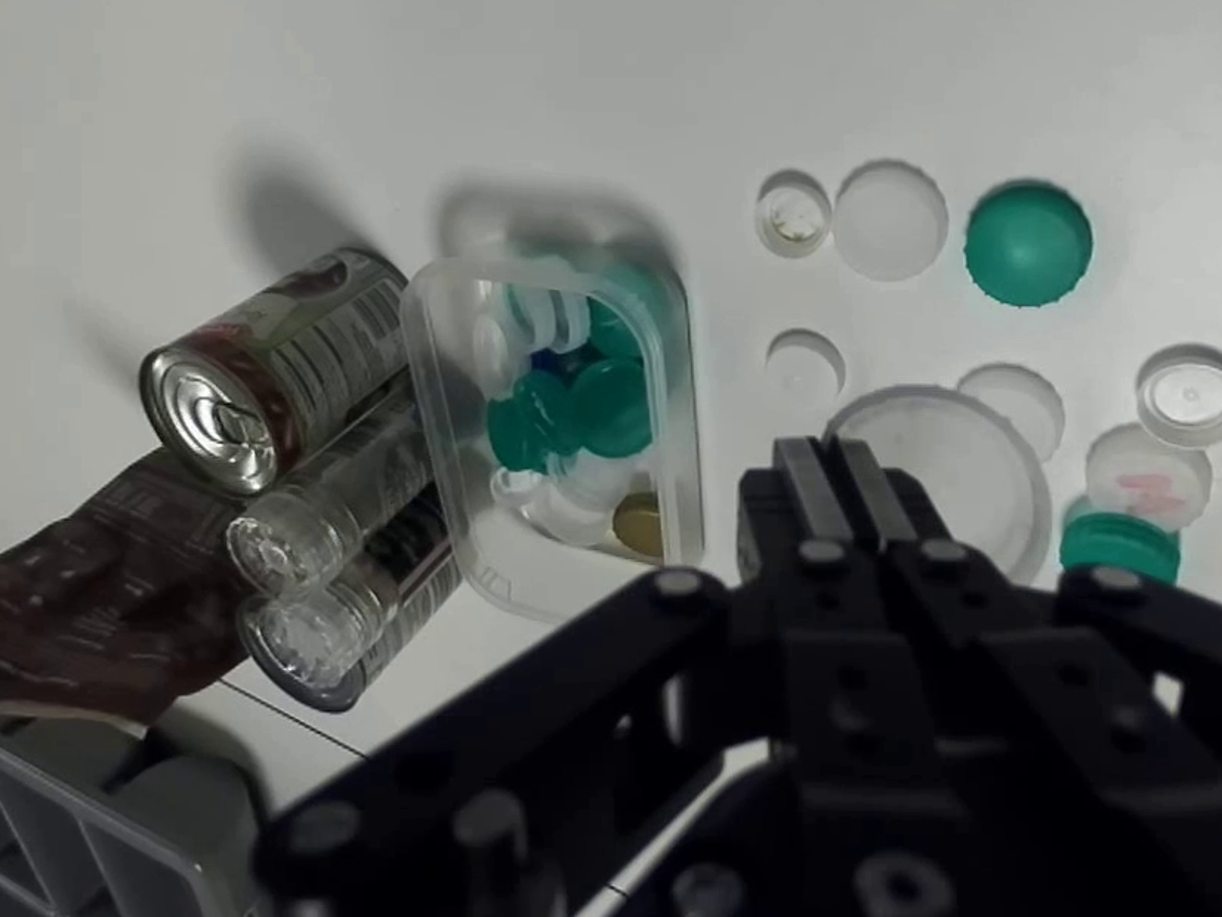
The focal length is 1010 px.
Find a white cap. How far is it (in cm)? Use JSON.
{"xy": [1145, 479], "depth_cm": 35.7}
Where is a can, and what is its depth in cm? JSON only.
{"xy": [258, 383], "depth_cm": 40.8}
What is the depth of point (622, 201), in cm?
40.7
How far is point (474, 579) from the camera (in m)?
0.503
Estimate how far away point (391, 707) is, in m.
0.698
